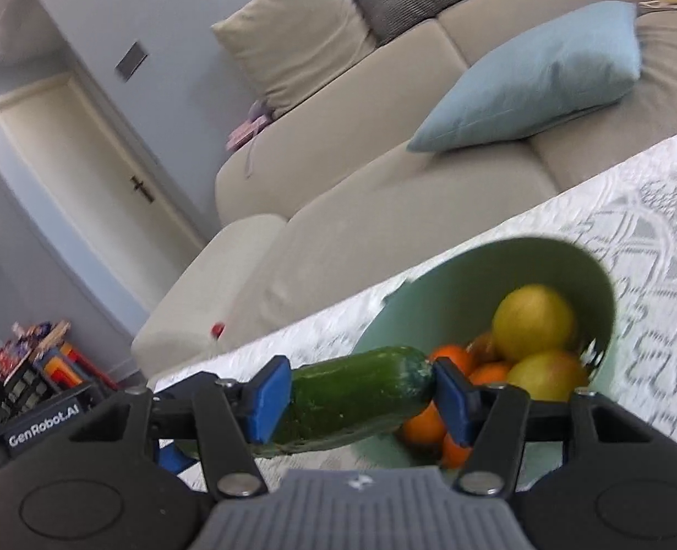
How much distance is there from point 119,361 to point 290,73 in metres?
2.23

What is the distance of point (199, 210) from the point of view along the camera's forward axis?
174.4cm

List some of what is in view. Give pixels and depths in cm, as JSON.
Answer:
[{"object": "green bowl", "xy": [596, 282], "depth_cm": 21.8}, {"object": "light blue cushion", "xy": [533, 79], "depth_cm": 53.0}, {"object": "cucumber", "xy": [357, 401], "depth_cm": 12.9}]

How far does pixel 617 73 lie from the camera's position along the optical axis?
0.42 meters

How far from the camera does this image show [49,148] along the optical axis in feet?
7.20

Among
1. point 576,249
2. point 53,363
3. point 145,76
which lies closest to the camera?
point 576,249

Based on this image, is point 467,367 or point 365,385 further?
point 467,367

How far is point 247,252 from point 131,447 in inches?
44.69

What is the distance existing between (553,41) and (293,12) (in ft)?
2.98

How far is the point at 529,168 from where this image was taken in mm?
573

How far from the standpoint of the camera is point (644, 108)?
437 millimetres

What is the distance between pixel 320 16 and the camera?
1125mm

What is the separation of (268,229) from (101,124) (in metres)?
2.37

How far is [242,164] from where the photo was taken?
138.5cm

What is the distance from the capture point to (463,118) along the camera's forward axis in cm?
64.9

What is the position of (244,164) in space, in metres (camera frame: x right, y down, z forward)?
(-0.330, -0.380, 1.376)

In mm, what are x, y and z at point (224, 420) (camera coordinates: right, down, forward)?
(-23, 29, 78)

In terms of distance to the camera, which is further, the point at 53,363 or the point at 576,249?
the point at 53,363
